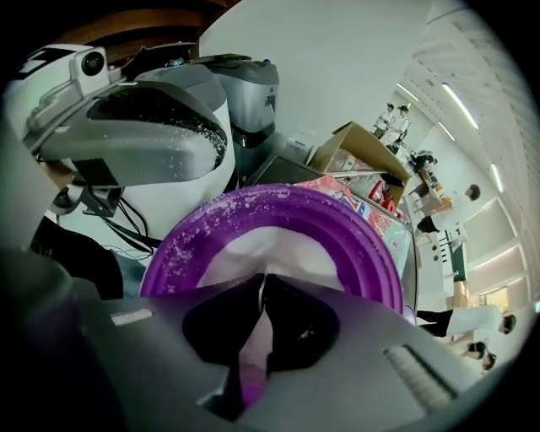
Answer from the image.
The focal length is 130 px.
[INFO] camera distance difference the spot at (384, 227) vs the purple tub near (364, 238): 11.7 centimeters
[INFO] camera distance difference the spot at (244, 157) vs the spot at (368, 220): 61.3 centimeters
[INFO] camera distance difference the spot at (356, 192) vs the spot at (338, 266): 22.3 centimeters
